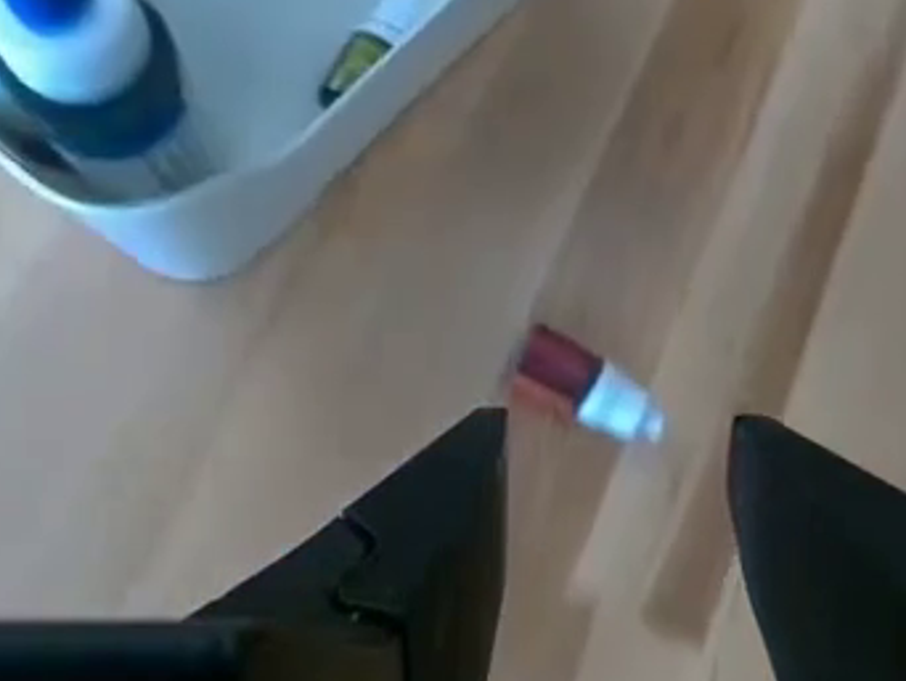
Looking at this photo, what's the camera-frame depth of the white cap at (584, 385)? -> Roughly 25.0 centimetres.
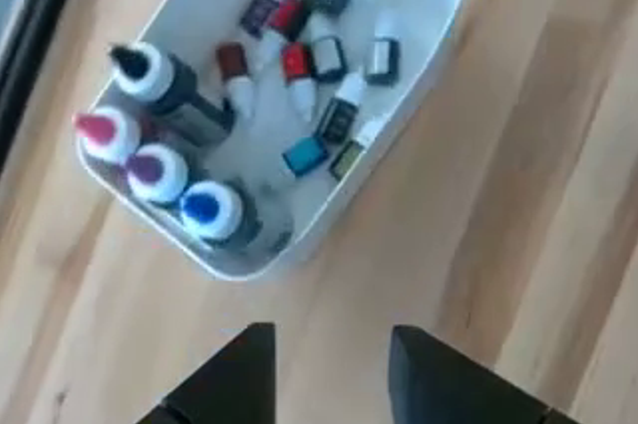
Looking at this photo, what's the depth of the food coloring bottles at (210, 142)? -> Roughly 41.2 centimetres.
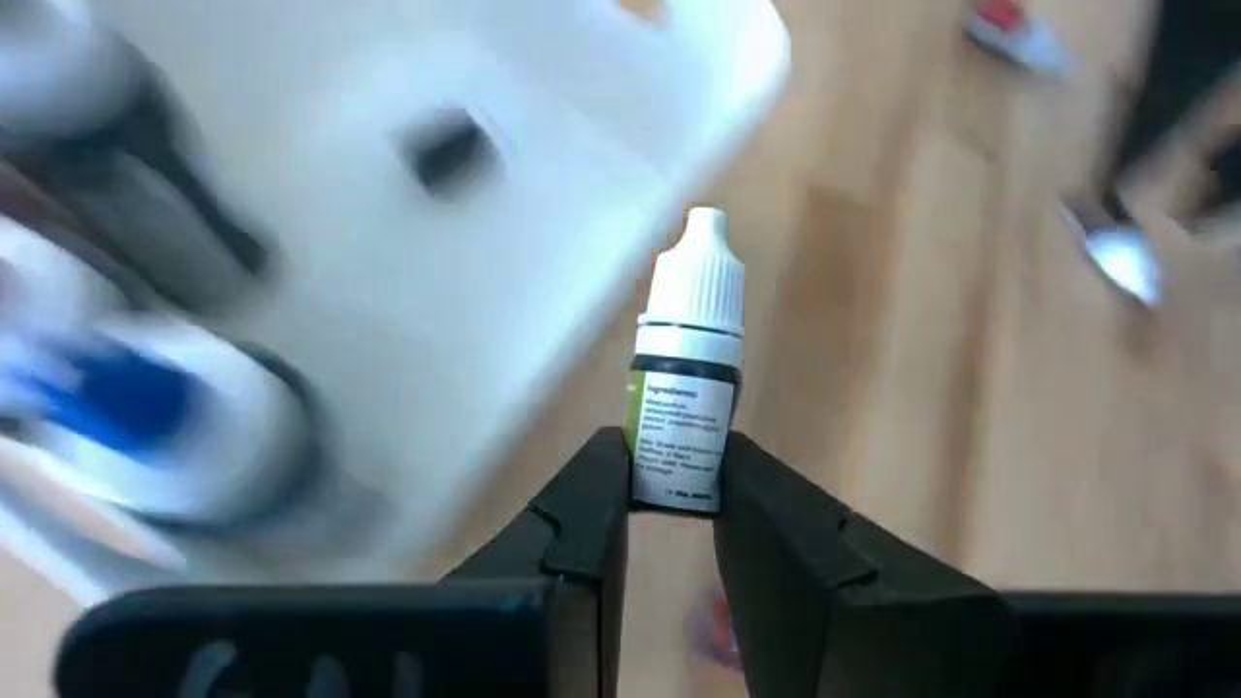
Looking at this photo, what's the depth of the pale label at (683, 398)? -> Roughly 9.3 centimetres.
